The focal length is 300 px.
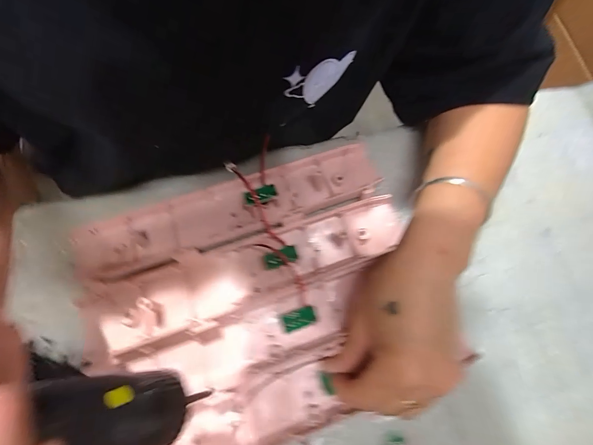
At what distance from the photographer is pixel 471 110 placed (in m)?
0.247

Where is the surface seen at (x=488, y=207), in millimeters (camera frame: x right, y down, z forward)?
(145, -11, 227)

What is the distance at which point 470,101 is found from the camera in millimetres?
247

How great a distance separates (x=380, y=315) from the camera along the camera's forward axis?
18.8cm

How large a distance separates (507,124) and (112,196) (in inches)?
13.76

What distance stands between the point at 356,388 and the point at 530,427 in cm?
18.8

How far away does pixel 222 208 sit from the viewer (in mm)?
274

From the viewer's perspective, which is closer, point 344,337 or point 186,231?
point 344,337

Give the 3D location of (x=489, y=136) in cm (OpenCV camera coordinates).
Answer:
(15.5, -6.9, 24.0)

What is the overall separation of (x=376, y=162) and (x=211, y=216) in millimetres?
170

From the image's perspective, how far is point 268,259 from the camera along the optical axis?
251 millimetres

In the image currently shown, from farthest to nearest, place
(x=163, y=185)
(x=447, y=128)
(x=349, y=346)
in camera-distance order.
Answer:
1. (x=163, y=185)
2. (x=447, y=128)
3. (x=349, y=346)

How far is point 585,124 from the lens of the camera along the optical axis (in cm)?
34.4

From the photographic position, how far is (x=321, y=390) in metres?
0.234

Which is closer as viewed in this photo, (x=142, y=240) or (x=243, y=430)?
(x=243, y=430)

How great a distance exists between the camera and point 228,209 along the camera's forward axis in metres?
0.273

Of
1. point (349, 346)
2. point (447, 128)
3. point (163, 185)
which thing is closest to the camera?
point (349, 346)

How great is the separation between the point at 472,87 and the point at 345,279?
0.614 ft

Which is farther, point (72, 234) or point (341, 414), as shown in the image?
point (72, 234)

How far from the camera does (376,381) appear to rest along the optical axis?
175mm

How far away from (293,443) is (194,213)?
0.201 metres

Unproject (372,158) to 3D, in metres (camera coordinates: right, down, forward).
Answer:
(0.078, -0.066, 0.308)

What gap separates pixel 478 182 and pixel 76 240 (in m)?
0.335
